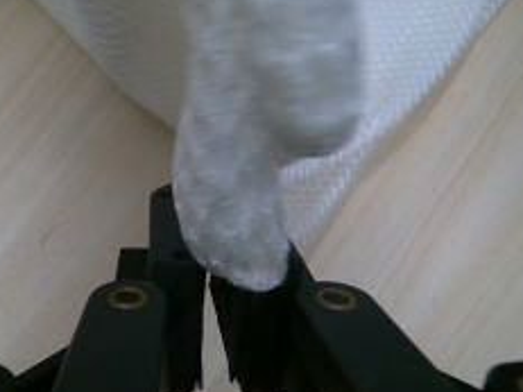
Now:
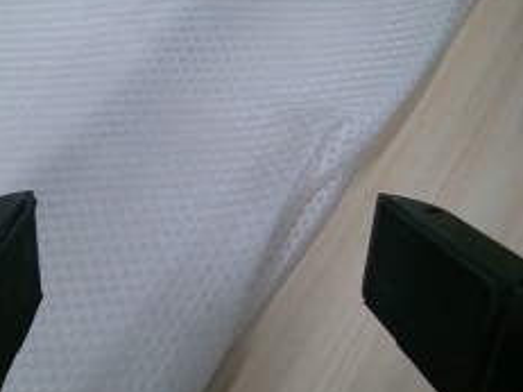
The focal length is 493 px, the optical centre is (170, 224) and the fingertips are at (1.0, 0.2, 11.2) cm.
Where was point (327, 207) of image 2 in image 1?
[341, 195]
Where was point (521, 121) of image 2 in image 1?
out of view
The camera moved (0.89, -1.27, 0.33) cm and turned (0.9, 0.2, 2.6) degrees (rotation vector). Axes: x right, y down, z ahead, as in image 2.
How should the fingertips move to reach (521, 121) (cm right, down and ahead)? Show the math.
Same point in image 1: out of view, so can't triangulate
Depth by eye ≈ 18.5 cm
Right of the camera = (x − centre x) × depth / focal length = (521 − 170) × 18.5 / 493 = 13.2 cm
Down from the camera = (y − centre y) × depth / focal length = (121 − 224) × 18.5 / 493 = -3.9 cm
From the fingertips = (right, down, depth) − fingertips = (13.2, -3.9, 18.5) − (1.0, 0.2, 11.2) = (12.2, -4.1, 7.3) cm
Is that point where the fingertips would close? no
